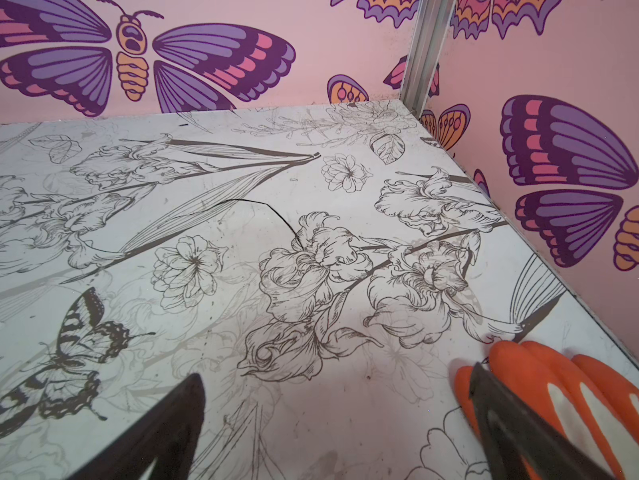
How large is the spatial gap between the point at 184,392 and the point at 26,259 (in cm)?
22.8

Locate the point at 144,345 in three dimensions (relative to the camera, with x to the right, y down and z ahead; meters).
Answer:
(-0.111, 0.063, 0.183)

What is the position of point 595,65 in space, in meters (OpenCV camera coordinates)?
(0.238, -0.140, 0.214)

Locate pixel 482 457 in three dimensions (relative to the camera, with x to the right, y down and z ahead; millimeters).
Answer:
(91, 112, 146)

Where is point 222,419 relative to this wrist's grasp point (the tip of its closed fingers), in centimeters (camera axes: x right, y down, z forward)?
(-5.9, 4.6, 6.3)

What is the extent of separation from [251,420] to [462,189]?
0.912 feet

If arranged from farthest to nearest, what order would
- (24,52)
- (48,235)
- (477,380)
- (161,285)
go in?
(24,52) > (48,235) > (161,285) > (477,380)

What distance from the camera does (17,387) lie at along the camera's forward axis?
16.8 cm

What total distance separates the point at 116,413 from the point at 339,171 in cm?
25.4

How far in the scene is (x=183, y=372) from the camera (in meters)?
0.173

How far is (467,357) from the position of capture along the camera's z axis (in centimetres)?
17.9

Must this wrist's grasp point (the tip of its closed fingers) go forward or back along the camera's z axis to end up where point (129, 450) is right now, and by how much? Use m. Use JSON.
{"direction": "back", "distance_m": 0.028}

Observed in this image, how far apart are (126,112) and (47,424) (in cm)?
36.4

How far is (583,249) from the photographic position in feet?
0.815

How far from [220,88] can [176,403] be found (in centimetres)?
40.9

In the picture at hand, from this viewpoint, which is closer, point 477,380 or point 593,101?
point 477,380

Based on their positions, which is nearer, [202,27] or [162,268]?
[162,268]

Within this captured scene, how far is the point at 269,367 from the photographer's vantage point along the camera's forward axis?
175 millimetres

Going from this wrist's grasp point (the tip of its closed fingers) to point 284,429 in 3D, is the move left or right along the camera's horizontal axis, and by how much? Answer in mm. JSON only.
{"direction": "left", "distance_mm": 24}

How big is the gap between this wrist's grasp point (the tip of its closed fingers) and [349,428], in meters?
0.080

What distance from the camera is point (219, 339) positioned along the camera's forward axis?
7.29 inches

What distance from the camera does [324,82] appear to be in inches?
16.50

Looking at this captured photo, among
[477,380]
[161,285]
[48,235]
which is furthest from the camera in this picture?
[48,235]

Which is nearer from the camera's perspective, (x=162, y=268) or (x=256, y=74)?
(x=162, y=268)

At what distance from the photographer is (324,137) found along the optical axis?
1.129 ft

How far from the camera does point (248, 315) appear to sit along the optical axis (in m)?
0.196

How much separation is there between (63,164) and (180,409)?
1.074 feet
